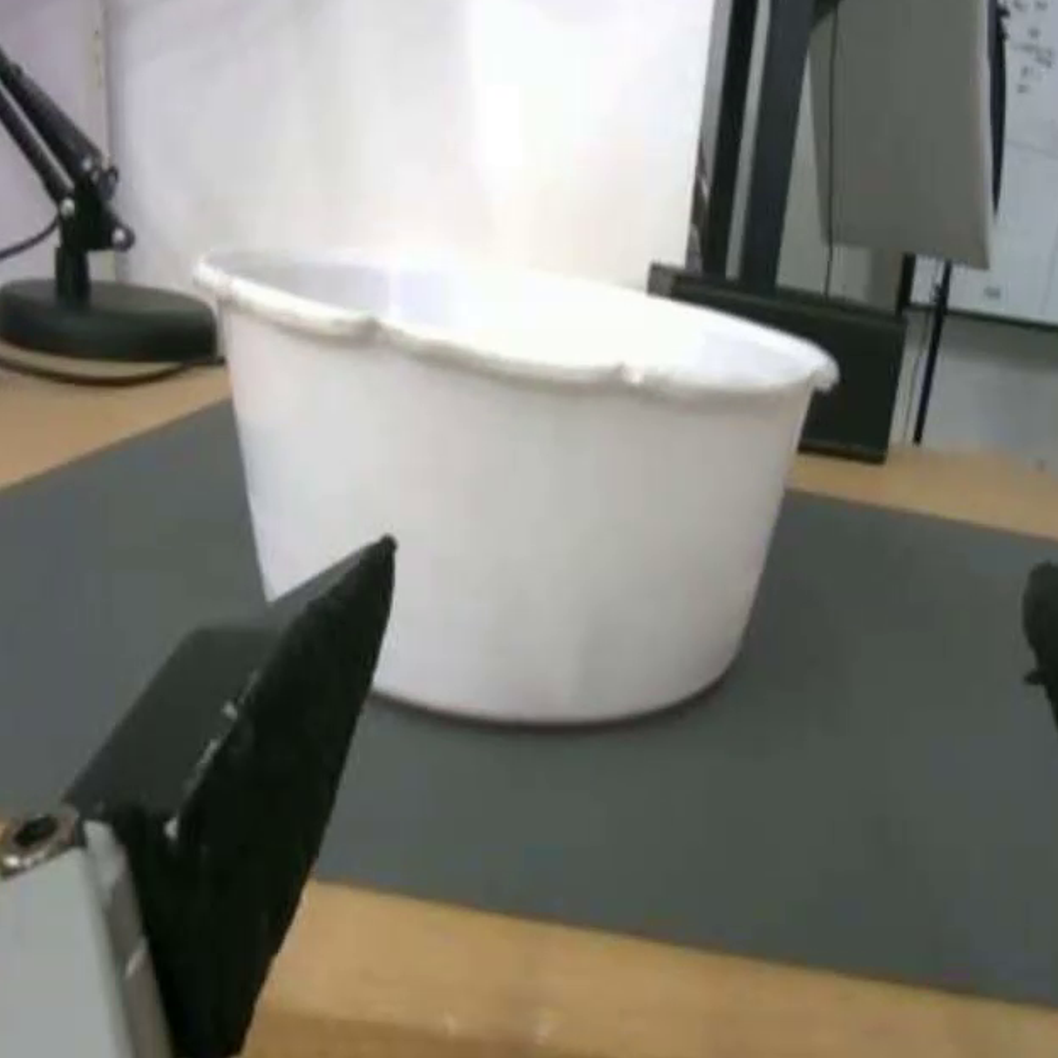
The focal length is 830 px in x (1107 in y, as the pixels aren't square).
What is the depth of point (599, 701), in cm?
28.3
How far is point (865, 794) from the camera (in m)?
0.28
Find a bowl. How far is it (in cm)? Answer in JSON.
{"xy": [516, 502], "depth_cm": 24.2}
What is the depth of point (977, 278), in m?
2.82
